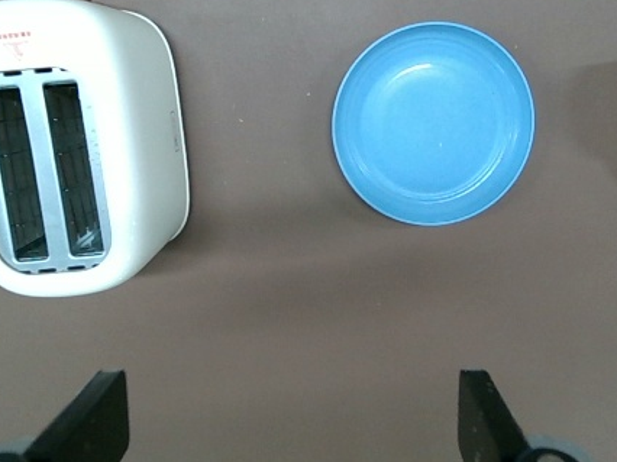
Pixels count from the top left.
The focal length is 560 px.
<question>How far forward until the jaws are level with the blue plate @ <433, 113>?</question>
<answer>Approx. 40.7 centimetres</answer>
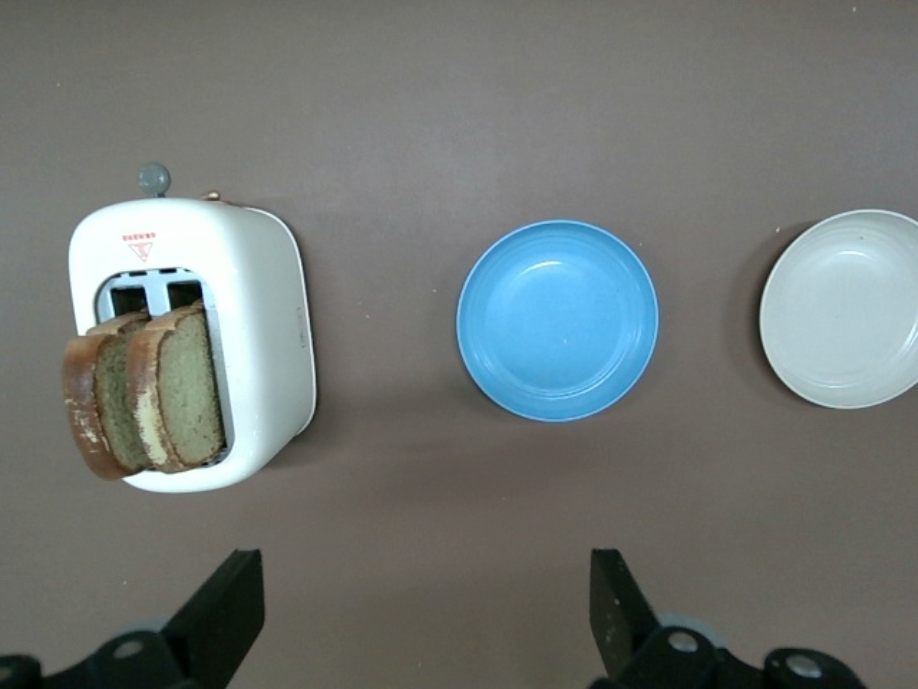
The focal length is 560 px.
<question>How far forward until the jaws are level with the bread slice @ <103, 427>?</question>
<answer>Approx. 18.6 centimetres</answer>
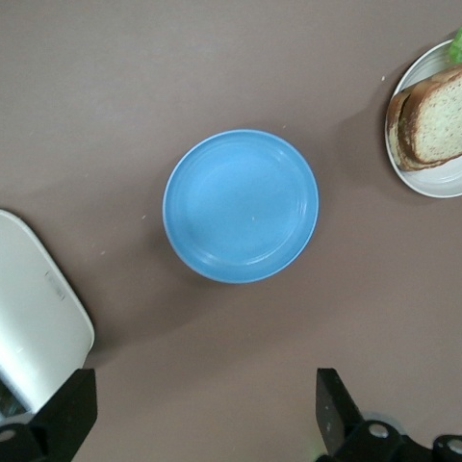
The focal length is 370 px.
<question>How far forward until the jaws are level with the blue plate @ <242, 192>?</question>
<answer>Approx. 32.8 centimetres</answer>
